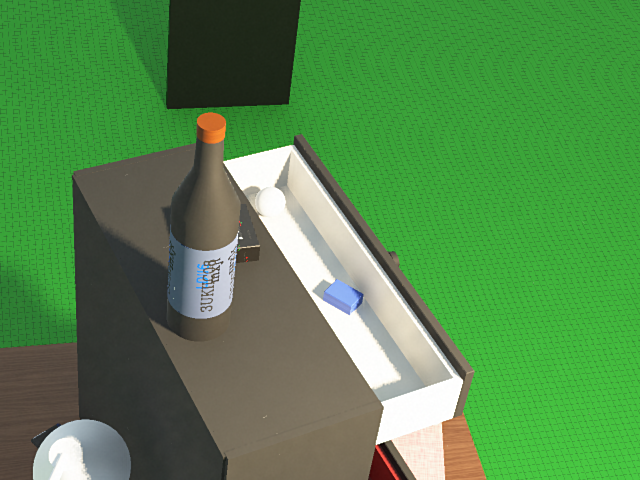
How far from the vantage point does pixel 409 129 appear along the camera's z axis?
3.974 metres

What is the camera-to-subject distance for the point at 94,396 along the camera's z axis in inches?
76.32

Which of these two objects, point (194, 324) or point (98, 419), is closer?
point (194, 324)

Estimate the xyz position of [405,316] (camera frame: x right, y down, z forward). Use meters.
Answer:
(0.108, 0.097, 1.661)

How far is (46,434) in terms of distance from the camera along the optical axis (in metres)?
2.046

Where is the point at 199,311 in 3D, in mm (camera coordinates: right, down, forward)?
(-138, 82, 1506)

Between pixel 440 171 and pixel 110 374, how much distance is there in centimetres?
217.0

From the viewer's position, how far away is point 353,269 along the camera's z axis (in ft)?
5.799

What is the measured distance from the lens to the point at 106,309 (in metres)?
1.739

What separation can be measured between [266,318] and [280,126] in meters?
2.377

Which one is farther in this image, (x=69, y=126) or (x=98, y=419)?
(x=69, y=126)

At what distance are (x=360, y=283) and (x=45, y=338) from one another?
5.409ft

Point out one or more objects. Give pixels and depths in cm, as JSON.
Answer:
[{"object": "bottle", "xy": [203, 240], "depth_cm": 142.8}]

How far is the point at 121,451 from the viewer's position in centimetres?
166.1

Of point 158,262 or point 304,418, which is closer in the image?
point 304,418

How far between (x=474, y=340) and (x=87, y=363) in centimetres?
163.0

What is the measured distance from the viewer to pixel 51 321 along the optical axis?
326.8 cm

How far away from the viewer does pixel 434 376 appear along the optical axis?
5.344ft
